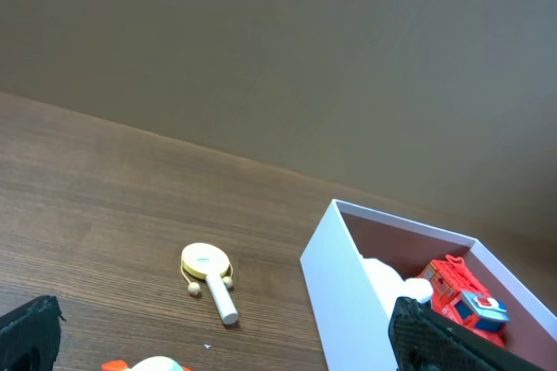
| sideways offset of the box at (388,231) from fingertips | right 18.0 cm |
| the box at (388,231) offset from fingertips along pointing direction | 25.6 cm |
| the red fire truck at (463,302) left/right from fingers | right 23.2 cm |
| the red fire truck at (463,302) forward distance from tips along the gripper's pointing direction | 18.3 cm |
